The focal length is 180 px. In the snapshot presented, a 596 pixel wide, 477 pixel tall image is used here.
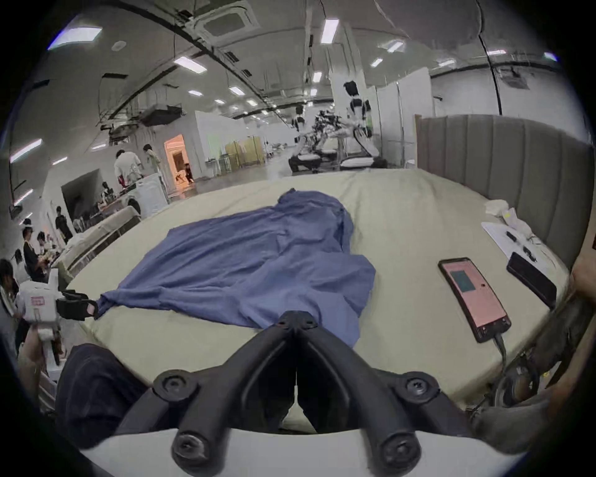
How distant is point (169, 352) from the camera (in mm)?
178

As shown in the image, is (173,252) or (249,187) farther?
(249,187)

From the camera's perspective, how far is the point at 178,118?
197.38 inches

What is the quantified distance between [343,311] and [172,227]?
0.768m

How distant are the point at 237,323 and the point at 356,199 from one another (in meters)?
0.516

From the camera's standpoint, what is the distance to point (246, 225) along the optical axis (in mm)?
493

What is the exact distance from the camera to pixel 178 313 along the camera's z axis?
0.243 m

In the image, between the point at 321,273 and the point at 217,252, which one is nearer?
the point at 321,273

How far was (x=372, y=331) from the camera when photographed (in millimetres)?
187

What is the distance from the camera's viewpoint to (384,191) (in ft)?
2.004

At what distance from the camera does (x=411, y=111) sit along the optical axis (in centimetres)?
200.1

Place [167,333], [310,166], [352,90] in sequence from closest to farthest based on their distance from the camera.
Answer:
[167,333] → [352,90] → [310,166]

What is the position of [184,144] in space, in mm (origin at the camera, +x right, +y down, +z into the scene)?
(-4697, -3909, 5645)

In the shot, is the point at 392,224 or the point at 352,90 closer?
the point at 392,224

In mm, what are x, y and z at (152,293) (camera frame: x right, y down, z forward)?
(-296, 111, 267)

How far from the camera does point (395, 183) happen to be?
0.685m

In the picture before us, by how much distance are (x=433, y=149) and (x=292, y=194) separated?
89.7 centimetres

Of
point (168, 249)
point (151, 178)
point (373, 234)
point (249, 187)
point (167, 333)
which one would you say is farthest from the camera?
point (151, 178)

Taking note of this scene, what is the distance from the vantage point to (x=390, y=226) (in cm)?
38.6

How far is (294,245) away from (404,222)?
0.928 feet

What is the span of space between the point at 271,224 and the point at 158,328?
36.4cm

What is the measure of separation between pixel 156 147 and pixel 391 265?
921.7 centimetres

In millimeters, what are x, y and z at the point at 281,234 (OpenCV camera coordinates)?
(-40, -11, 410)
